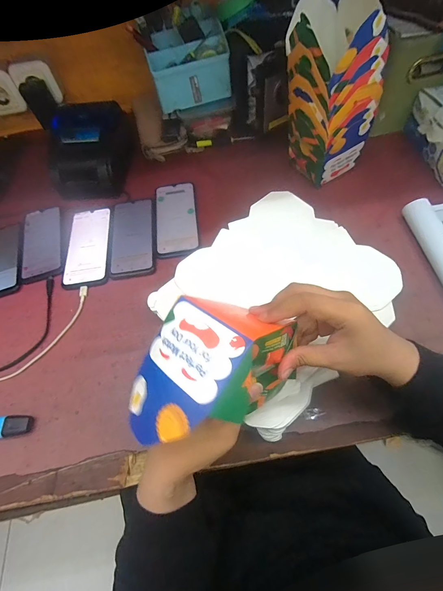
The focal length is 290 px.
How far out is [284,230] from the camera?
1.514 ft

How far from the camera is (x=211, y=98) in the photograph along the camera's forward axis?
0.584 m

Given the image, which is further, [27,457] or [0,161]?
[0,161]

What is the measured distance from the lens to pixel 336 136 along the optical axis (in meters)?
0.455

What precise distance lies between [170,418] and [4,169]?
92.3 cm

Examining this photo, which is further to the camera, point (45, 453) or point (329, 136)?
point (329, 136)

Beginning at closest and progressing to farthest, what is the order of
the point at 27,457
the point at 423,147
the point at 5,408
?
the point at 27,457 < the point at 5,408 < the point at 423,147

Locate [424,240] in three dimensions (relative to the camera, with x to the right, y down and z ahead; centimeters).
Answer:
(30.8, -8.4, 44.4)

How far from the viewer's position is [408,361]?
0.905 feet

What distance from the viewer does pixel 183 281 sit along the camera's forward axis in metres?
0.438

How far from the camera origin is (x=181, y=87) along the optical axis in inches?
22.02

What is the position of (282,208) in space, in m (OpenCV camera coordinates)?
(0.100, -0.142, 0.478)

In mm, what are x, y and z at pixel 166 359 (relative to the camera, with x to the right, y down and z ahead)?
(-47, 54, 250)

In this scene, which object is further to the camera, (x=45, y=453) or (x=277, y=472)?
(x=277, y=472)

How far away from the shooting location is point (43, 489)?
14.07 inches

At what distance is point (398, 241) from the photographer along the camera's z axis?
47.9cm

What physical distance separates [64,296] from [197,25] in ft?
1.772

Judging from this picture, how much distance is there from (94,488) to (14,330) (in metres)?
0.268

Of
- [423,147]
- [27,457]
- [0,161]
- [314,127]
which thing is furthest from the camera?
[0,161]

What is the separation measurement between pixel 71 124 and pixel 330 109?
18.78 inches

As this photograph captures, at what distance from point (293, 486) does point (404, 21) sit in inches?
29.75

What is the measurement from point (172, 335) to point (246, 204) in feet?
1.213

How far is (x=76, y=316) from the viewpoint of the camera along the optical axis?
467 millimetres
